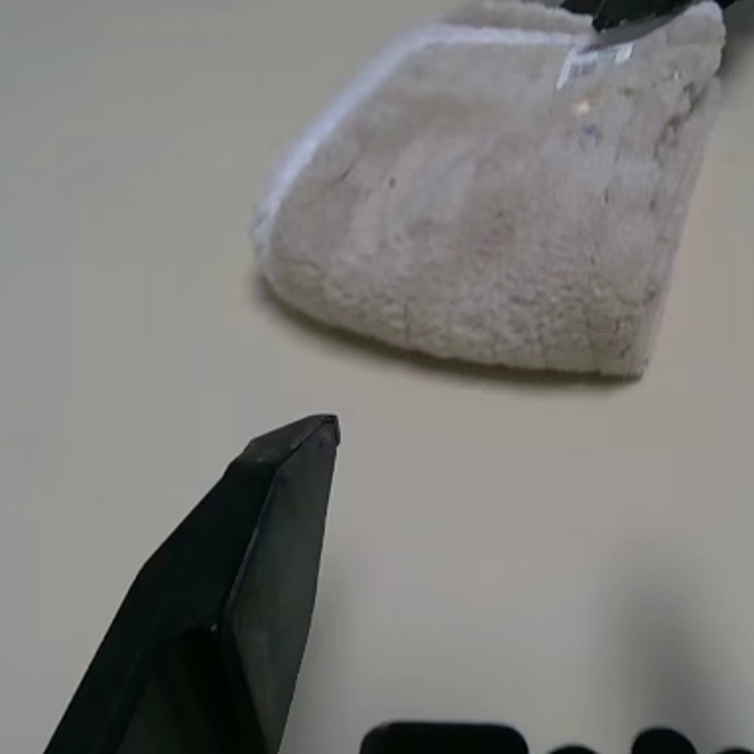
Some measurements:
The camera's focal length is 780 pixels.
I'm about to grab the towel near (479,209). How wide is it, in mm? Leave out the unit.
125

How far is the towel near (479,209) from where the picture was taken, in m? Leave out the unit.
0.223

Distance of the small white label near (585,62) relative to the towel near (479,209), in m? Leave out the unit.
0.088

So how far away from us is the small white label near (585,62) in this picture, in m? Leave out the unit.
0.272

